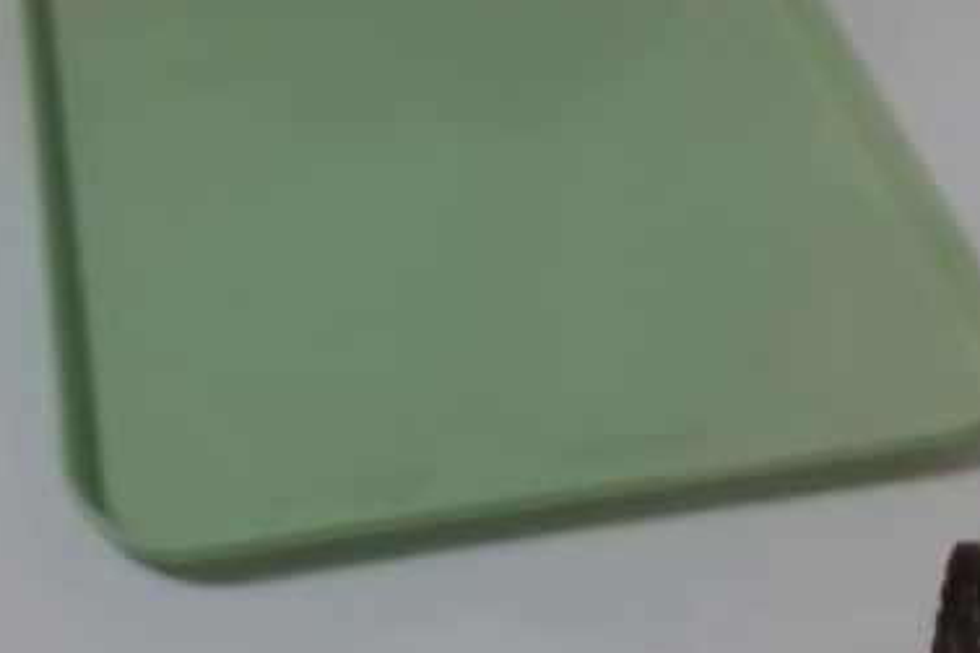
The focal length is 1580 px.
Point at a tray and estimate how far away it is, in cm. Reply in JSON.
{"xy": [477, 87], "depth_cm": 50.3}
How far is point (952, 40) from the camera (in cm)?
50.8
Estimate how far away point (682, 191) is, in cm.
47.4
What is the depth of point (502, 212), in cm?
47.2
